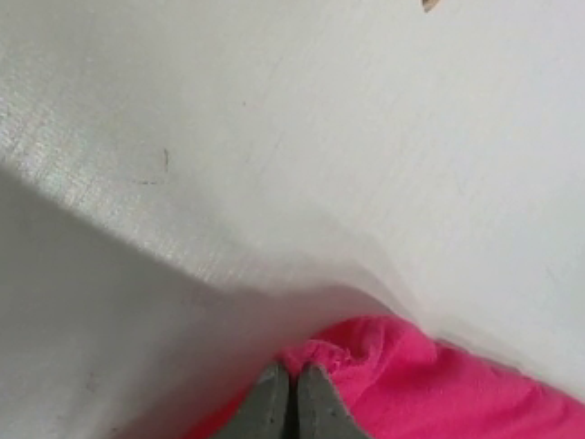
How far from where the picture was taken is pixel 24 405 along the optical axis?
0.131m

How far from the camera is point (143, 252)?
0.140m

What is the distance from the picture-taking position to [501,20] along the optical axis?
0.197 m

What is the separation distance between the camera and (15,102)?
11.5cm

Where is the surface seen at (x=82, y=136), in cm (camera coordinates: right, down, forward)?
(-3.6, -1.4, 12.4)

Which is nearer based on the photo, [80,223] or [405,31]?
[80,223]

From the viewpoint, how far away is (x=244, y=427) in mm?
103

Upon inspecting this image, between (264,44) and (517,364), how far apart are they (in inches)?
7.23

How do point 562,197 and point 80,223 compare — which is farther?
point 562,197

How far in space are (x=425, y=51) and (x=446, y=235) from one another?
0.187ft

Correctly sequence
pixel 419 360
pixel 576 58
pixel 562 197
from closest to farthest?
pixel 419 360, pixel 576 58, pixel 562 197

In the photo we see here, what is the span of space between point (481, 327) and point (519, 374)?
48mm

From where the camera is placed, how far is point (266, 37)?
0.146 meters

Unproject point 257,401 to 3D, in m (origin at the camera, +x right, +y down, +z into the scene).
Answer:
(-0.006, 0.030, 0.116)

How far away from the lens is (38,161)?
0.395ft

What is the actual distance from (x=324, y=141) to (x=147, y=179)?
46 mm

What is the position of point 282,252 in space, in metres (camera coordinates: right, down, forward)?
(-0.003, 0.008, 0.166)

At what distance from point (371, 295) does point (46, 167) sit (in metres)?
0.101

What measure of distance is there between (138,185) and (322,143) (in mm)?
48

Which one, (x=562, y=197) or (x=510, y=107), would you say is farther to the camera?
(x=562, y=197)

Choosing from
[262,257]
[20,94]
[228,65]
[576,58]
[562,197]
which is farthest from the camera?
[562,197]

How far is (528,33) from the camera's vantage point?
8.18 inches

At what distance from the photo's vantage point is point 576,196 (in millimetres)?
263
